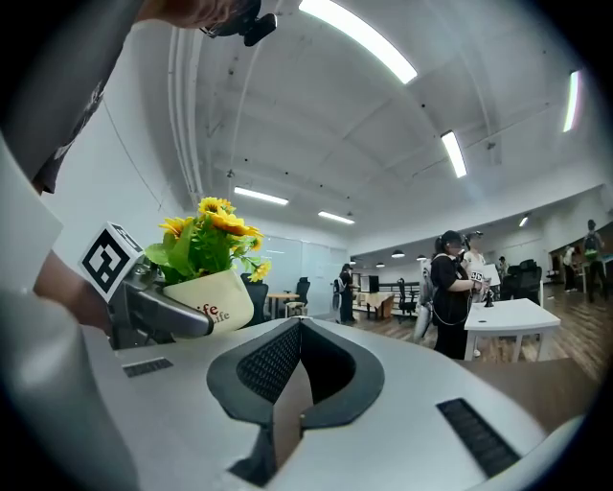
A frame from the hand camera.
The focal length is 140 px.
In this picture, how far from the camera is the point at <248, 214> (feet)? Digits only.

13.4

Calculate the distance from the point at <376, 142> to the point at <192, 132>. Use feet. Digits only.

10.6

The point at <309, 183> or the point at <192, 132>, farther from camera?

point at <309, 183>

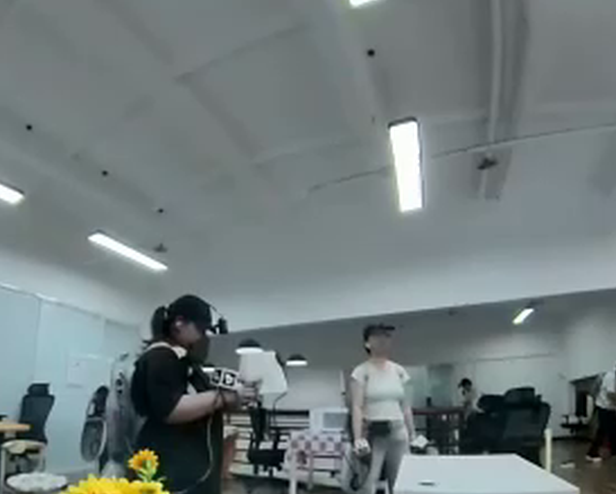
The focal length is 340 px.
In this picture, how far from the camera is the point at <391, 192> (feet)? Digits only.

16.4

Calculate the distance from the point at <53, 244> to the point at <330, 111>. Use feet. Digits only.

12.6

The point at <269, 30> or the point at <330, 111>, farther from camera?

point at <330, 111>

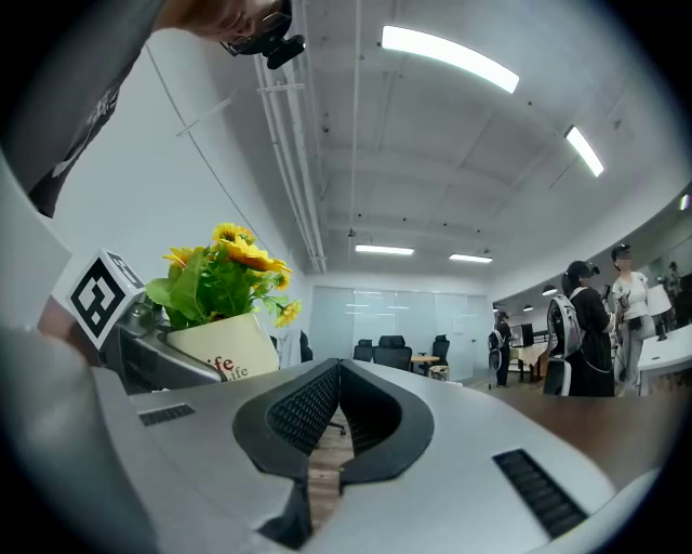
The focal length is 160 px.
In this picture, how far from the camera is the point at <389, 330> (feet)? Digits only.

13.0

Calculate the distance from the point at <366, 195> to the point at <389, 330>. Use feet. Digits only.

10.6

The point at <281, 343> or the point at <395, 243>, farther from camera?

point at <395, 243>

